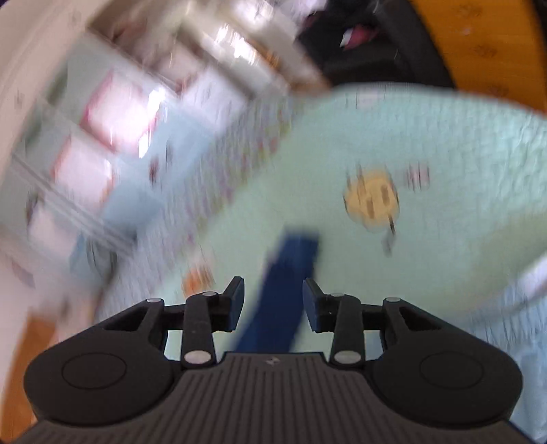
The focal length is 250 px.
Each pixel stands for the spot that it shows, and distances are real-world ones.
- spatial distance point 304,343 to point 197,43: 353.8 cm
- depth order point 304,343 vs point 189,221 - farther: Point 189,221
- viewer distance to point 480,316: 13.3 cm
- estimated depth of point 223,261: 46.6 cm
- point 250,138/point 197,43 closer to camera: Point 250,138
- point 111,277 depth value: 215.9 cm
